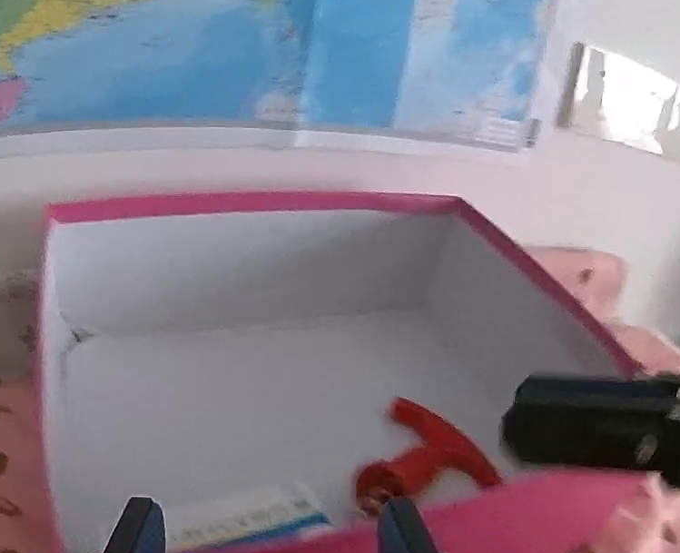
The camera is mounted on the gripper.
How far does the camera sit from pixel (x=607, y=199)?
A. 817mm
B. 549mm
B. 549mm
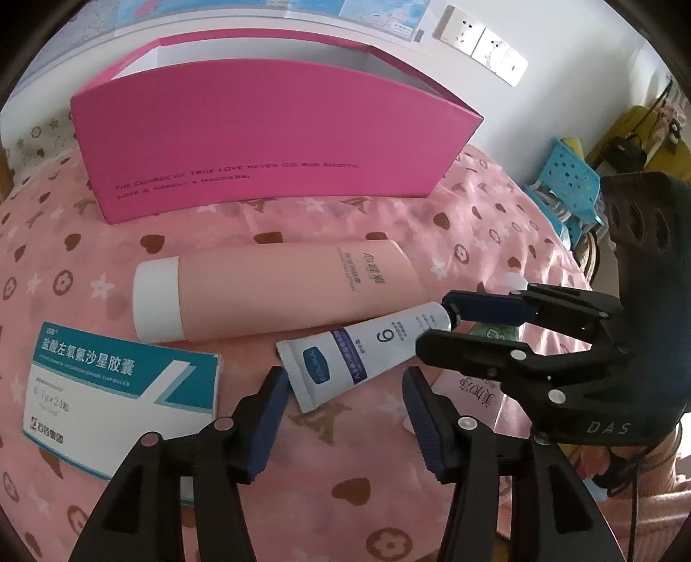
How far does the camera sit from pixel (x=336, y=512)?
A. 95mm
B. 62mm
A. 95mm
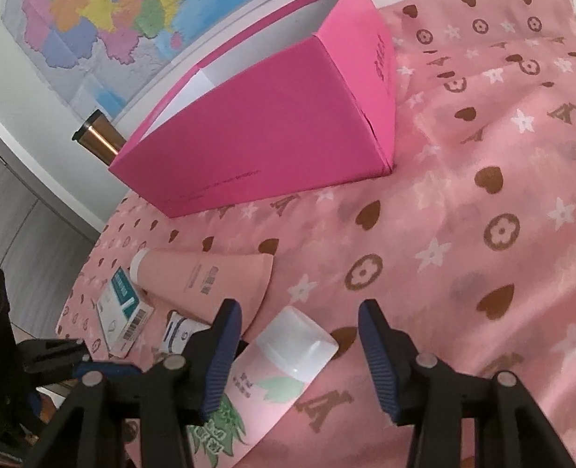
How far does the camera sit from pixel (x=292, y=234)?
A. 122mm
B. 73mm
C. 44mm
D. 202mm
D. 202mm
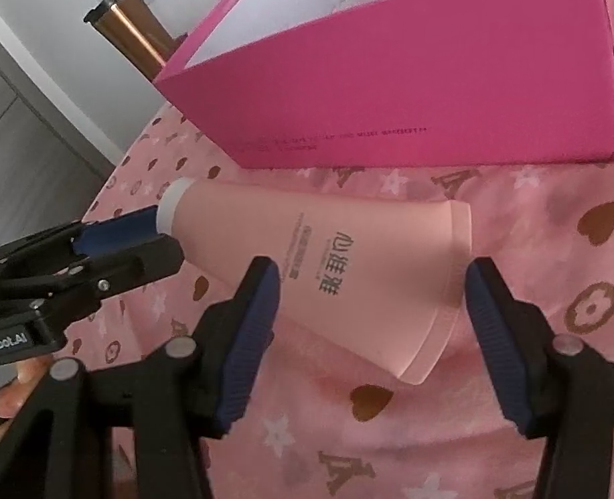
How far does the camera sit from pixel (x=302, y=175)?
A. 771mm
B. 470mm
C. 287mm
C. 287mm
